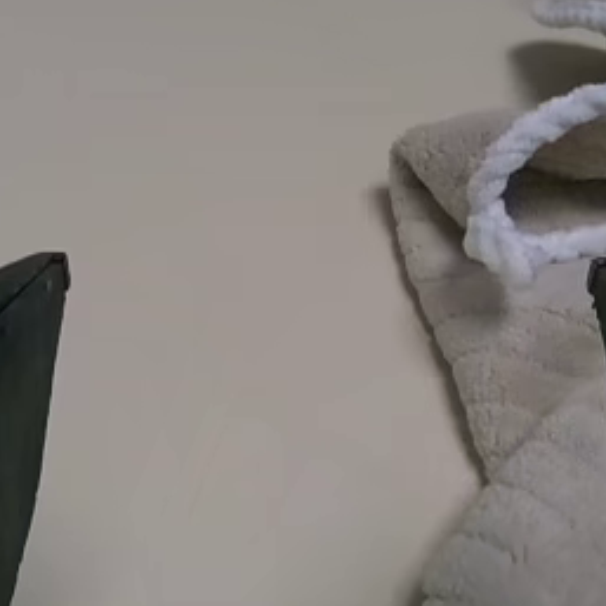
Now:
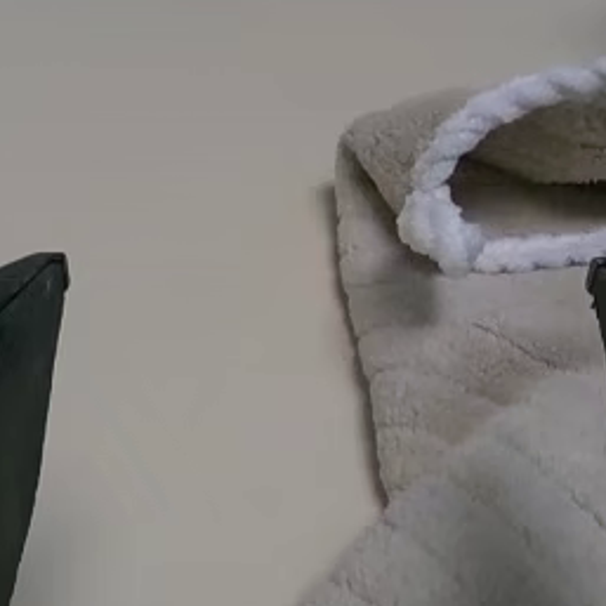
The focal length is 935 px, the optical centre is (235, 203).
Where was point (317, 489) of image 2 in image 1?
[420, 461]
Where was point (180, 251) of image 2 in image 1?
[259, 255]
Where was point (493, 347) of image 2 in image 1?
[561, 329]
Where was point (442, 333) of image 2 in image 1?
[516, 319]
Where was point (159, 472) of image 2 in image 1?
[282, 455]
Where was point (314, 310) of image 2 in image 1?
[390, 303]
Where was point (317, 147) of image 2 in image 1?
[363, 151]
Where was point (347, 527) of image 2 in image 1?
[451, 491]
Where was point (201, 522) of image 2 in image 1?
[327, 495]
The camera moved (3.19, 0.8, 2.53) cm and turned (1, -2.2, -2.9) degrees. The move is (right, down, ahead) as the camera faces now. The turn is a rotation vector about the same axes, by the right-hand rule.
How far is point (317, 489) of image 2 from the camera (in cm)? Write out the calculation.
Match in image 1: (420, 461)
Lens distortion: small
Corrected for the turn = (420, 461) rotated by (-1, 2.2, 2.9) degrees = (445, 491)
Parallax in x = 445 - 317 = 128 px
Pixels from centre = 445 - 235 = 210 px
Depth = (focal length * move right - pixels from centre * move ahead) / parallax = (935 * 3.19 - 210 * 2.53) / 128 = (2982.65 - 531.3) / 128 = 2451.35 / 128 = 19.2 cm
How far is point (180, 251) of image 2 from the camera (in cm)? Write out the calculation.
Match in image 1: (259, 255)
Lens distortion: small
Corrected for the turn = (259, 255) rotated by (-1, 2.2, 2.9) degrees = (292, 274)
Parallax in x = 292 - 180 = 112 px
Pixels from centre = 292 - 235 = 57 px
Depth = (focal length * move right - pixels from centre * move ahead) / parallax = (935 * 3.19 - 57 * 2.53) / 112 = (2982.65 - 144.21) / 112 = 2838.44 / 112 = 25.3 cm
